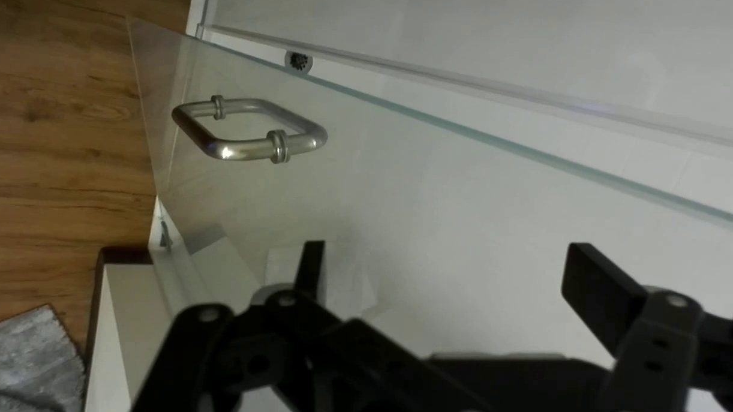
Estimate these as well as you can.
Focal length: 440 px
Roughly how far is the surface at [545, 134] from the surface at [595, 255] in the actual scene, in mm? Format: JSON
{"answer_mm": 317}
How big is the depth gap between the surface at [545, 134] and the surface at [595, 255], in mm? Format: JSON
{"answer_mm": 288}
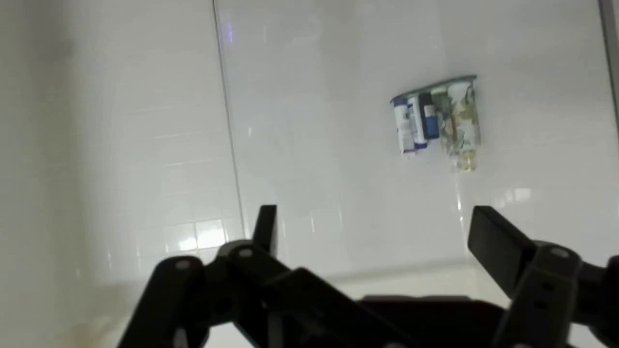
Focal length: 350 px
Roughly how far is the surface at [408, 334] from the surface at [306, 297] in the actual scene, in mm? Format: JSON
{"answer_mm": 26}
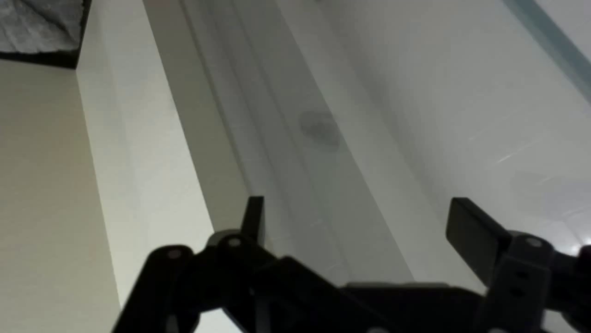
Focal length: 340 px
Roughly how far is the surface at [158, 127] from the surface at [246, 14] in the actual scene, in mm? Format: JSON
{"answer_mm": 400}
